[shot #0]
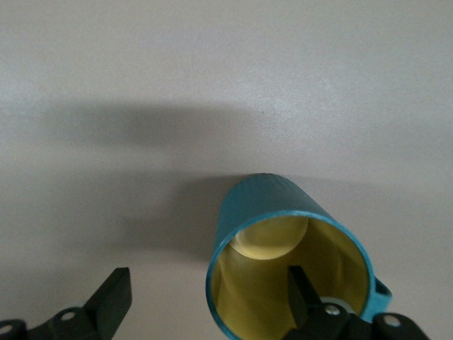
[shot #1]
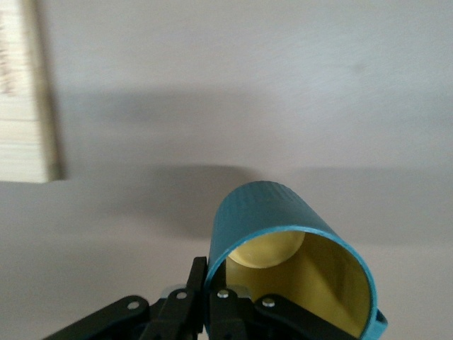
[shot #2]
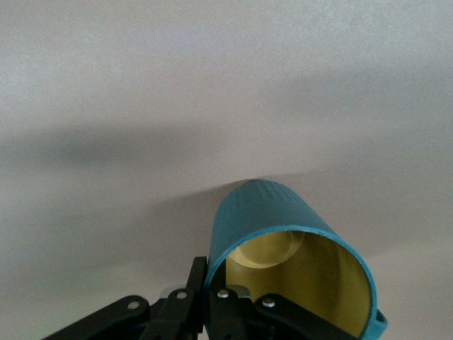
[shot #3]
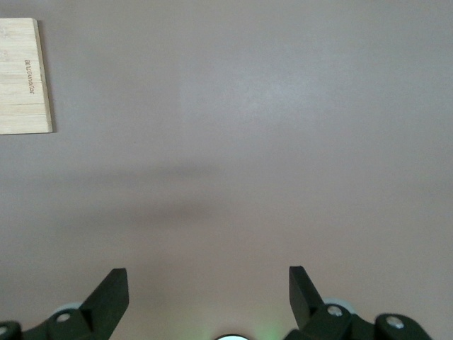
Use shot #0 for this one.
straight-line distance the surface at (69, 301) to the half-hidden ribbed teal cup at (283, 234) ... 19.8 cm.
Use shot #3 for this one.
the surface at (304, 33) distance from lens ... 59.9 cm.
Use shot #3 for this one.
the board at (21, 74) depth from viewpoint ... 58.4 cm.
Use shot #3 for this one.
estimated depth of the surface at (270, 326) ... 71.7 cm.
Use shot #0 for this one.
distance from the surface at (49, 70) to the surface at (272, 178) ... 18.6 cm.
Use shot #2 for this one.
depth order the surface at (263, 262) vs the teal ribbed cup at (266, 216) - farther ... The surface at (263, 262).
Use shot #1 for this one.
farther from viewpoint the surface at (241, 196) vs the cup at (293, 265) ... The cup at (293, 265).
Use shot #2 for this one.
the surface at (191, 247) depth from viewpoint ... 23.5 cm.
